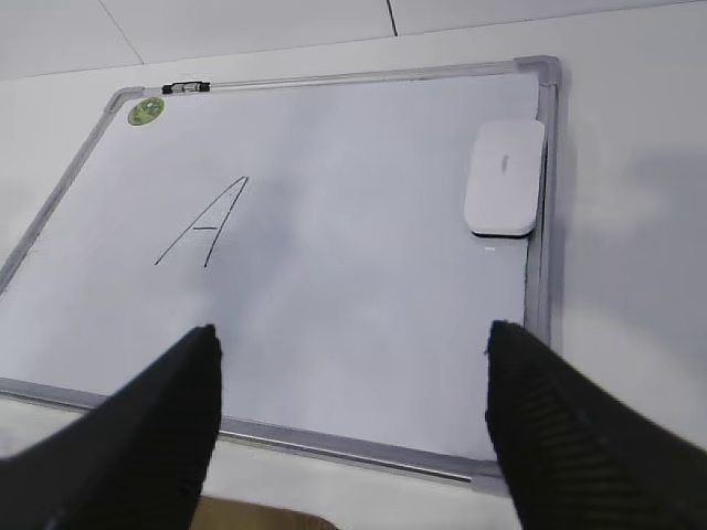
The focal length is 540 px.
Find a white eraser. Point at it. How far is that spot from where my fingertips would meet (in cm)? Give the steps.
Where the fingertips would meet: pixel (350, 358), depth ≈ 12.1 cm
White eraser: pixel (506, 155), depth ≈ 50.0 cm
Ahead = object depth − fingertip depth = 50.0 − 12.1 = 37.9 cm
Right of the fingertips ≈ 14.0 cm
Down from the fingertips ≈ -10.8 cm
Total distance = √(ahead² + right² + down²) = √(37.9² + 14.0² + (-10.8)²) = 41.8 cm
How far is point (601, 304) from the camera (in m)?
0.44
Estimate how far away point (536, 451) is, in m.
0.09
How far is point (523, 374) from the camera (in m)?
0.10
